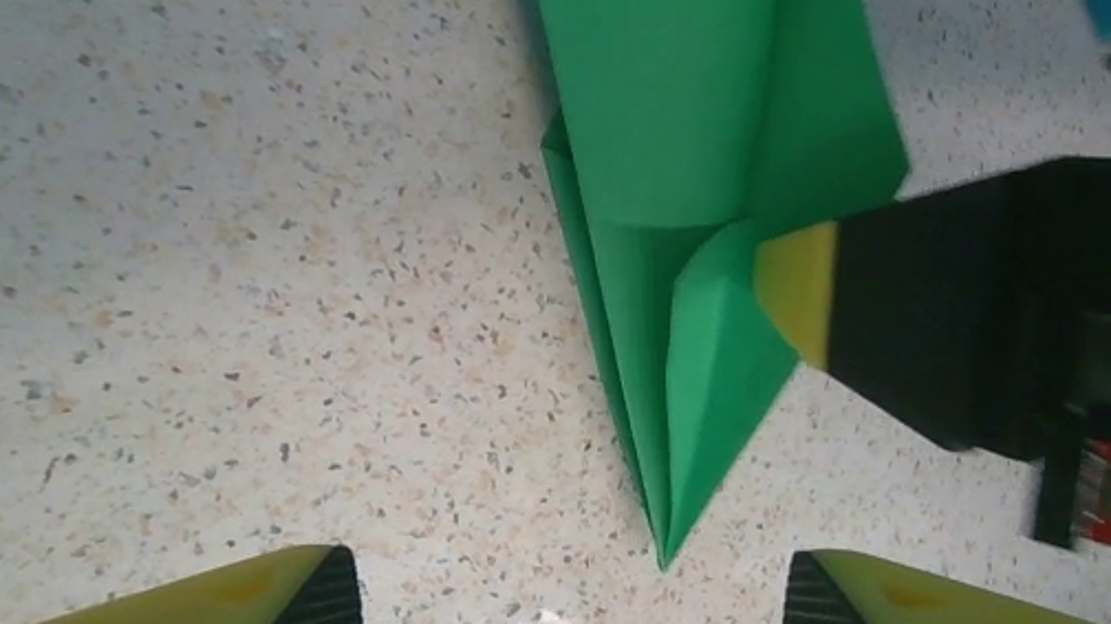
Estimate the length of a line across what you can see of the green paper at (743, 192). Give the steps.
True size ~ 9.2 cm
Endpoints: (567, 237), (905, 152)
Size in pixels = sqrt((905 - 567)**2 + (237 - 152)**2) = 349 px
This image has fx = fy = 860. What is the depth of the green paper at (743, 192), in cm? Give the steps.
Depth = focal length * true size / size in pixels = 860 * 9.2 / 349 = 22.7 cm
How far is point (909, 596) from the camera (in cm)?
7.6
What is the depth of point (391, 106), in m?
0.220
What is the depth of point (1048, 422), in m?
0.155
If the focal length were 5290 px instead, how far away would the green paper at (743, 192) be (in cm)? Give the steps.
Depth = focal length * true size / size in pixels = 5290 * 9.2 / 349 = 139.4 cm
